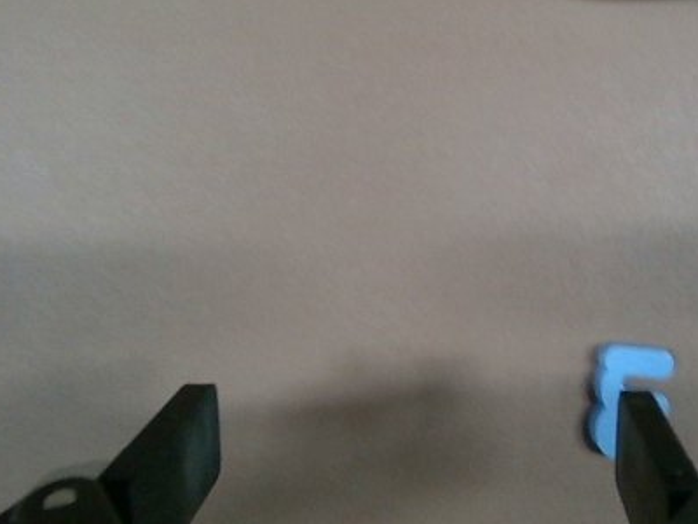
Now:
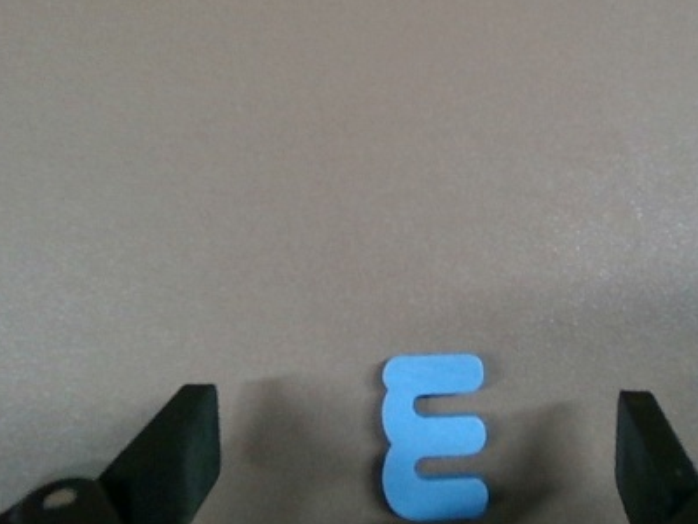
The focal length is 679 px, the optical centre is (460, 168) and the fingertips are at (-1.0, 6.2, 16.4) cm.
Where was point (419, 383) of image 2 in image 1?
[628, 366]
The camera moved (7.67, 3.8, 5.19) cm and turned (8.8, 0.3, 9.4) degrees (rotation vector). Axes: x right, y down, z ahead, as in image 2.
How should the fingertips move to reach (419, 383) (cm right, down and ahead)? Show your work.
Match in image 1: (628, 366)
Lens distortion: small
With the camera's turn undone = (628, 366) rotated by (-8.8, -0.3, -9.4) degrees = (674, 452)
Parallax in x = 674 - 419 = 255 px
Pixels from centre = 674 - 460 = 214 px
Depth = (focal length * move right - pixels from centre * move ahead) / parallax = (679 * 7.67 - 214 * 5.19) / 255 = (5207.93 - 1110.66) / 255 = 4097.27 / 255 = 16.1 cm
Right of the camera = (x - centre x) * depth / focal length = (419 - 460) * 16.1 / 679 = -1.0 cm
Down from the camera = (y - centre y) * depth / focal length = (383 - 168) * 16.1 / 679 = 5.1 cm
From the fingertips = (right, down, depth) - fingertips = (-1.0, 5.1, 16.1) - (-1.0, 6.2, 16.4) = (0.0, -1.1, -0.3) cm
Would closing now pinch that exact spot? maybe
